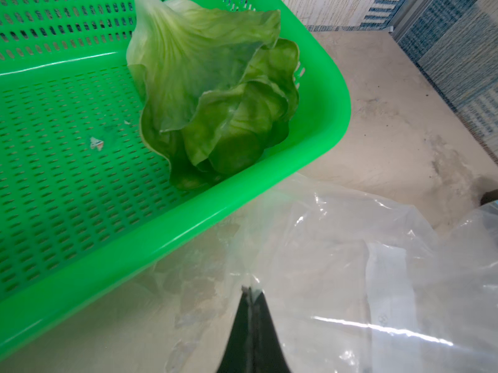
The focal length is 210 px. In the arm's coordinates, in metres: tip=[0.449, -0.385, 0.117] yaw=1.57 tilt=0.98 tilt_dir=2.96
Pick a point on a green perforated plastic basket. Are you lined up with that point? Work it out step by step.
Green perforated plastic basket: pixel (191, 225)
Spot straight below the gripper: (226, 299)
Error right in the picture: about -0.031 m
Error up in the picture: about 0.028 m
Picture right, in the arm's axes = (cos(yaw), sin(yaw)) = (cos(1.57), sin(1.57)) = (0.001, 1.000)
Picture up, in the arm's axes = (-sin(yaw), cos(yaw)) = (-1.000, 0.001)
Move = error right * picture right + error up * picture up = -0.031 * (0.001, 1.000) + 0.028 * (-1.000, 0.001) = (-0.028, -0.031) m
New position = tip + move = (0.449, -0.385) + (-0.028, -0.031) = (0.421, -0.416) m
Distance to move = sqrt((-0.028)^2 + (-0.031)^2) = 0.042 m
Lined up (within 0.02 m)? 0.042 >= 0.02, so no
